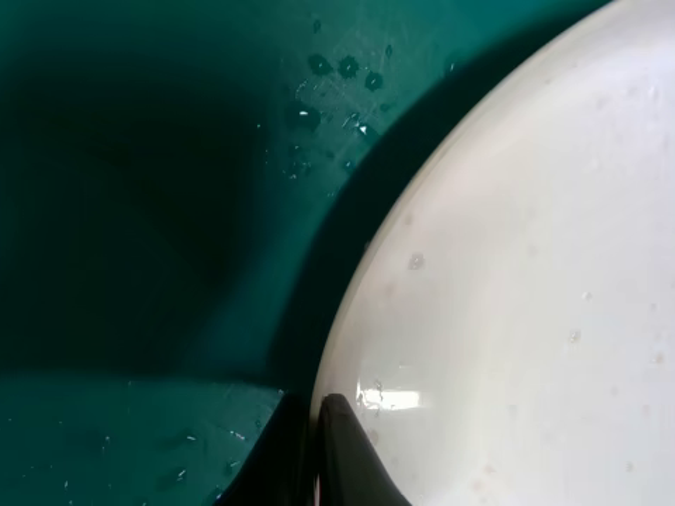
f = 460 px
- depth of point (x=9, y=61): 7.6cm
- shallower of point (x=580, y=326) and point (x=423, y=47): point (x=423, y=47)
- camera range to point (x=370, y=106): 9.1cm
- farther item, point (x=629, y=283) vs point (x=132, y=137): point (x=629, y=283)
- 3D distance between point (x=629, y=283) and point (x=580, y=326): 1.6cm
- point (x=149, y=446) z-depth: 10.3cm
